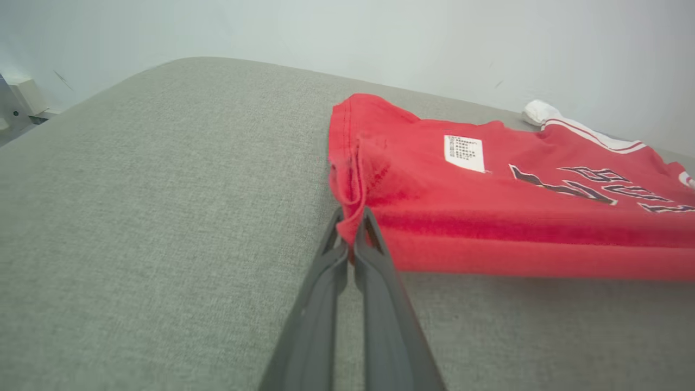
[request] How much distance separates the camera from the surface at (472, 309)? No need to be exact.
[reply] 6 inches
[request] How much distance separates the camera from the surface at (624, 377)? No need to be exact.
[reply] 5 inches
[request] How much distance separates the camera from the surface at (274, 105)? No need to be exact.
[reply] 11 inches
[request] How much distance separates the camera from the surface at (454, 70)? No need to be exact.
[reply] 22 inches
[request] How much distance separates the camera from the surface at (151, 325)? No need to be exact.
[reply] 5 inches
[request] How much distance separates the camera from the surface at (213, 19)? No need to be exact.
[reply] 21 inches
